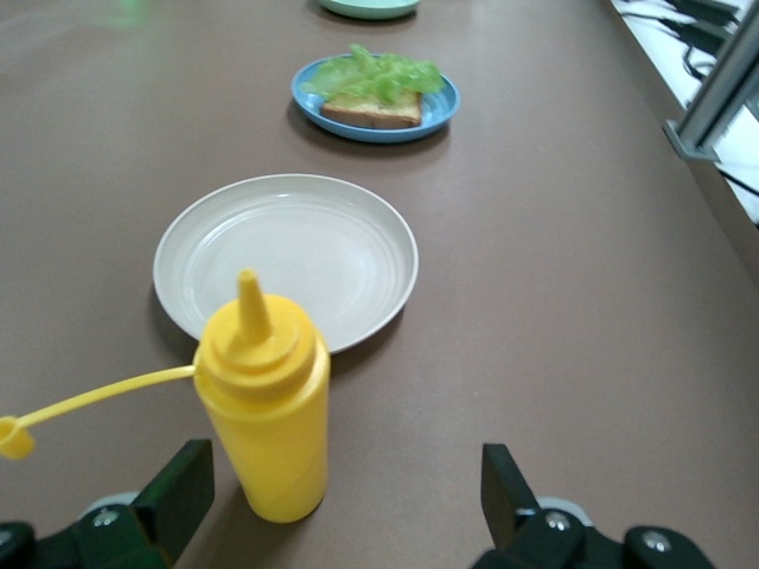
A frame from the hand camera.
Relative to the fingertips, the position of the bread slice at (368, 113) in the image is higher.
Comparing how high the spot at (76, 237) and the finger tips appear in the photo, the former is higher.
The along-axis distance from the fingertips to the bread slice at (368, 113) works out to 0.374 m.
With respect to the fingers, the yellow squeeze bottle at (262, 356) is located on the left.
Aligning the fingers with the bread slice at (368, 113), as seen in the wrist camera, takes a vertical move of 0.211 m up.
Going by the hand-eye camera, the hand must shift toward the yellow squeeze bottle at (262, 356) up.
